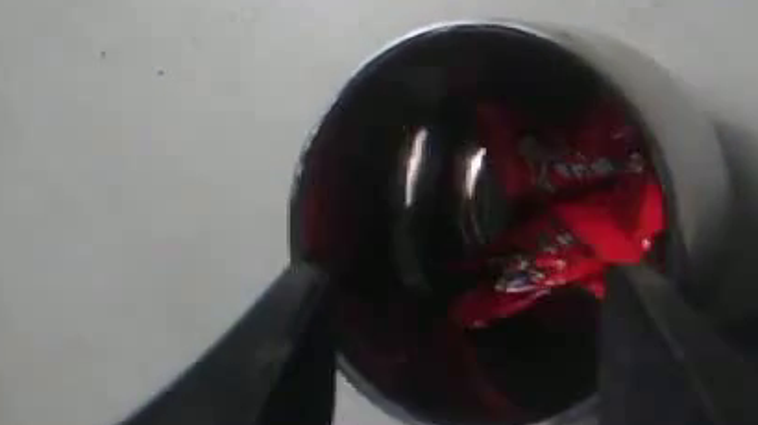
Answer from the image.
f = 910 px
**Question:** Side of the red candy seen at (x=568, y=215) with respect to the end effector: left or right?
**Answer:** right

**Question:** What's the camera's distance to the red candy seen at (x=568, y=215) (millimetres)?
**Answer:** roughly 186 millimeters

